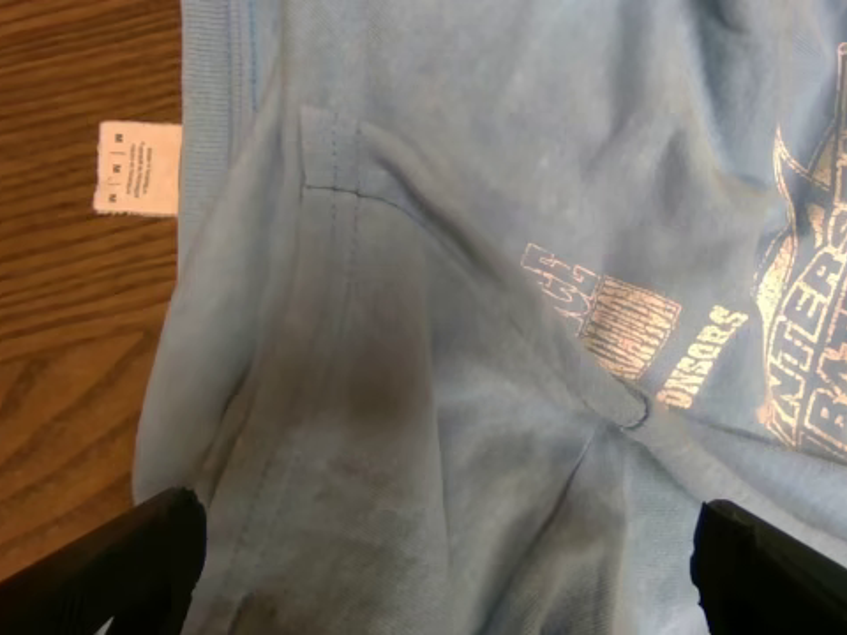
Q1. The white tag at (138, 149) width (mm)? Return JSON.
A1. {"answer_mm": 22}

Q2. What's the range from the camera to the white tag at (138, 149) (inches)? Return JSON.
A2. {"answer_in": 6.4}

